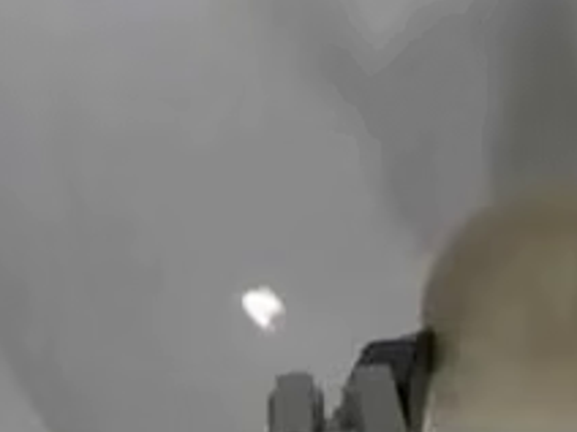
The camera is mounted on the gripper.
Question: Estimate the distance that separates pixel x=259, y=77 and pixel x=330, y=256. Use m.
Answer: Approx. 0.06 metres.

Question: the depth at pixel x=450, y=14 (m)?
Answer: Approx. 0.29 metres.

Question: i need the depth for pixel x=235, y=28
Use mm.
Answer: Approx. 299 millimetres.

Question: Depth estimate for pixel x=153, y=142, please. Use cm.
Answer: Approx. 31 centimetres.

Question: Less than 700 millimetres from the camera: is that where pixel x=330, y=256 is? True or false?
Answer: True.

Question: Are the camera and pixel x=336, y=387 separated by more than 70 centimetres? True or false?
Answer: False.

